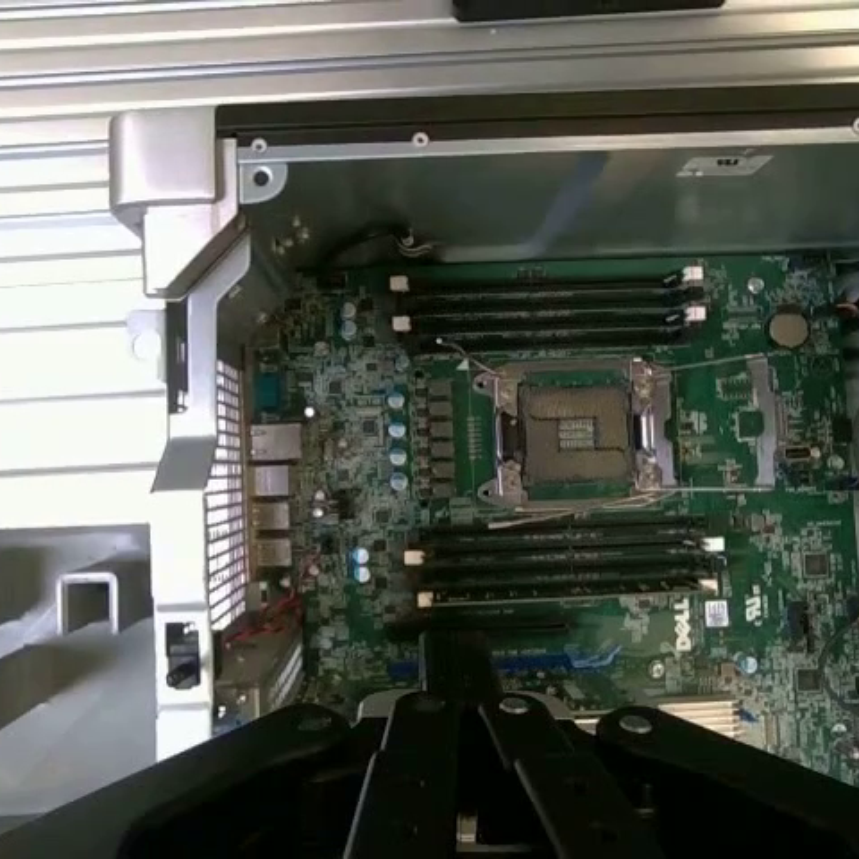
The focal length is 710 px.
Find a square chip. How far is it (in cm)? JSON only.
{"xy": [578, 442], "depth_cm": 36.2}
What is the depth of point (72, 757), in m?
0.367
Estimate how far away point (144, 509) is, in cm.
37.9
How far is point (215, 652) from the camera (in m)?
0.216
